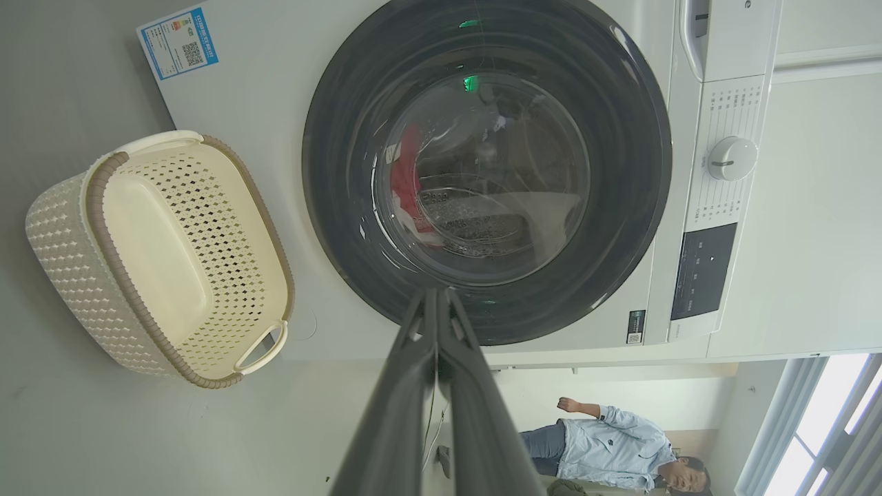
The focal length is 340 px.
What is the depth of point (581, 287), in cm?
43.4
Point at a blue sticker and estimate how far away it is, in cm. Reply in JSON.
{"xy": [179, 43], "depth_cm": 37.3}
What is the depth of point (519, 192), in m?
0.460
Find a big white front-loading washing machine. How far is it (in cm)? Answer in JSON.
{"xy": [494, 147], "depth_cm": 44.0}
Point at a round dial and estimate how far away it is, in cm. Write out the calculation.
Pixel: (733, 156)
Edge pixels: (710, 154), (754, 163)
Apparent size = sqrt((754 - 710)^2 + (163 - 154)^2) = 45 px
Physical size ≈ 4.8 cm
Distance = focal length * physical size / apparent size = 340 * 4.8 / 45 = 36.3 cm
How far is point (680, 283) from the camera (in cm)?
43.3
